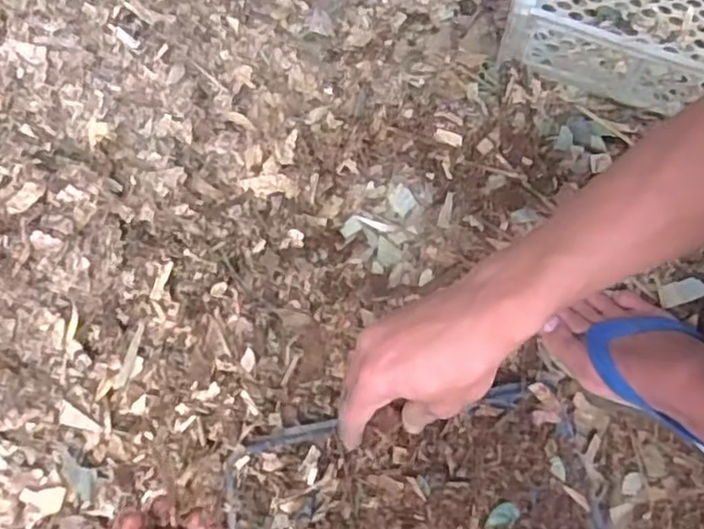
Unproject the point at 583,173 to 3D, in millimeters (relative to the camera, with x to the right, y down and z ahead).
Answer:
(235, -93, 655)

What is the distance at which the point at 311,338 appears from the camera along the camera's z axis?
23.64 inches

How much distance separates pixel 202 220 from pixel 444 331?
0.955 feet

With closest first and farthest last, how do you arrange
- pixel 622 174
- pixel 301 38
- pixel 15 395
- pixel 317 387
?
pixel 622 174 → pixel 15 395 → pixel 317 387 → pixel 301 38

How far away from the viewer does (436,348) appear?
42.1 centimetres

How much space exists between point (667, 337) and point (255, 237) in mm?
378

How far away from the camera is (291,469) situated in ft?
1.71

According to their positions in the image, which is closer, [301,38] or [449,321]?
[449,321]

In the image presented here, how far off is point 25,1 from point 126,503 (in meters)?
0.43

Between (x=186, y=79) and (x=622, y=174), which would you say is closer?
(x=622, y=174)

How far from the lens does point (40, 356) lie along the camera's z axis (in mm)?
531

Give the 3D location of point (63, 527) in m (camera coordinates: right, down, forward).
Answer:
(-0.198, 0.179, 0.499)

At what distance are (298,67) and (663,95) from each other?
1.320 feet

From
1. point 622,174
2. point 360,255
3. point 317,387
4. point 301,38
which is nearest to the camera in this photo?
point 622,174

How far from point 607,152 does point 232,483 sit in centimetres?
46.3

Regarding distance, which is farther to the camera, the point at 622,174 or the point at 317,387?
the point at 317,387

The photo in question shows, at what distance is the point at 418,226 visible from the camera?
2.116 ft

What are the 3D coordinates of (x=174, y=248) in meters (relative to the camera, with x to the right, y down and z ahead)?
(-0.153, -0.016, 0.591)

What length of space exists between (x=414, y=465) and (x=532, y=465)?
9.2 centimetres

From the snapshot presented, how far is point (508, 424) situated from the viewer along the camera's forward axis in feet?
1.77

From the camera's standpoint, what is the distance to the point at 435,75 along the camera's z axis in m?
0.72

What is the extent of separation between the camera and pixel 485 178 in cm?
64.5

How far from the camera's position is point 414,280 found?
623 millimetres
